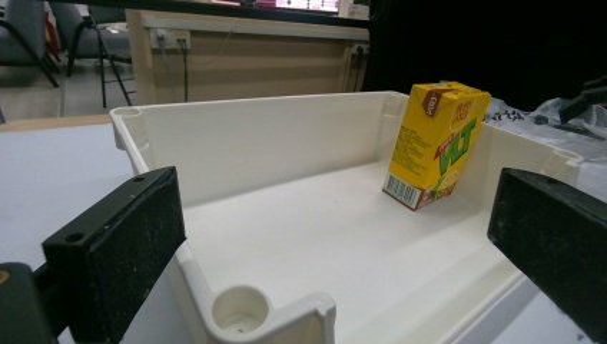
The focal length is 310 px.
How long is the yellow drink carton physically? Give it in cm. -> 11.9
